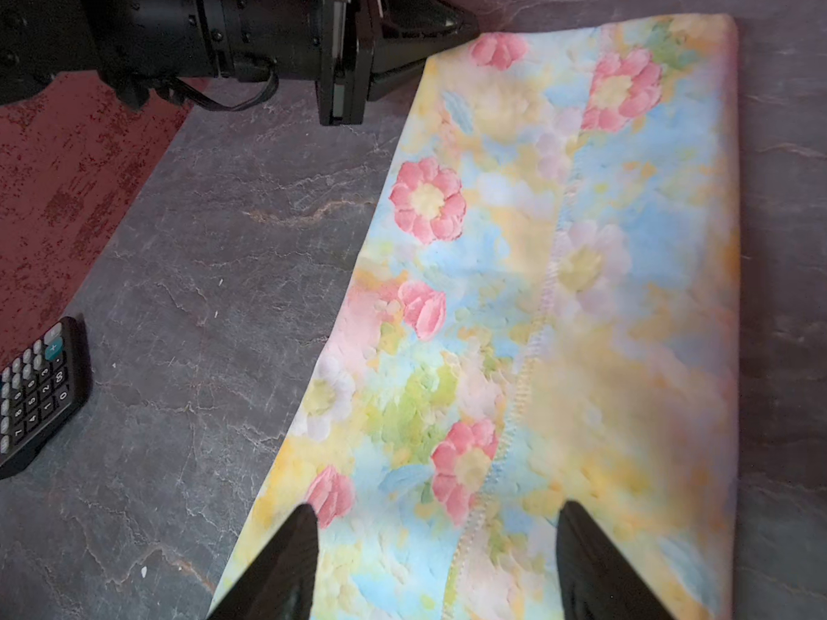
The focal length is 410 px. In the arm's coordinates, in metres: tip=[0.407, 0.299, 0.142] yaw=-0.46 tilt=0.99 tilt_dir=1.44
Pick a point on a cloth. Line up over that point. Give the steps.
Cloth: pixel (525, 376)
Spot straight below the gripper: (531, 522)
Error right in the picture ≈ 0.003 m
Error up in the picture ≈ 0.057 m
Picture right, in the arm's axes = (cos(yaw), sin(yaw)) = (cos(-0.46), sin(-0.46)) = (0.896, -0.444)
Picture up, in the arm's axes = (-sin(yaw), cos(yaw)) = (0.444, 0.896)
Move = error right × picture right + error up × picture up = 0.003 × (0.896, -0.444) + 0.057 × (0.444, 0.896) = (0.028, 0.050) m
New position = tip + move = (0.407, 0.299) + (0.028, 0.050) = (0.435, 0.349) m
Distance to move = √(0.028² + 0.050²) = 0.057 m
Lined up before the move (within 0.02 m)? 0.057 ≥ 0.02, so no
